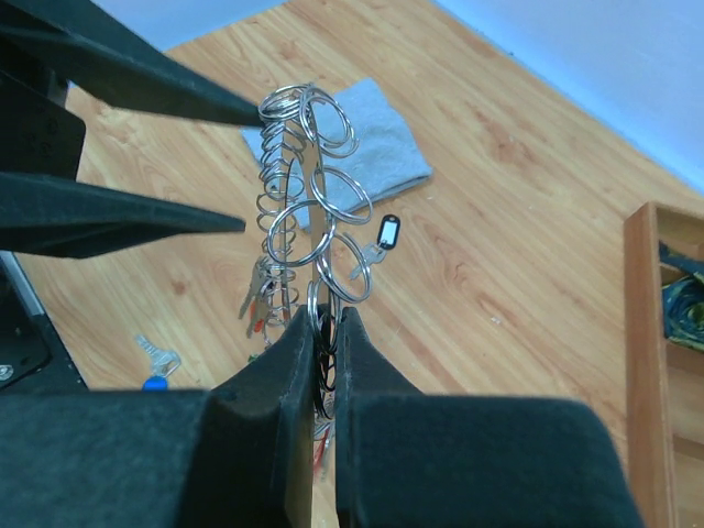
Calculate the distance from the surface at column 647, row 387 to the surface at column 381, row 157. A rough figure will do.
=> around 0.36 metres
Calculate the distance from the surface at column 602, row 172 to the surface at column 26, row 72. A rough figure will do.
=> around 0.61 metres
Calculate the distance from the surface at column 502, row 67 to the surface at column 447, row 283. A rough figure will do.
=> around 0.39 metres
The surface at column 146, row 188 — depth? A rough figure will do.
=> around 0.50 metres
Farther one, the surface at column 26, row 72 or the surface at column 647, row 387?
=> the surface at column 647, row 387
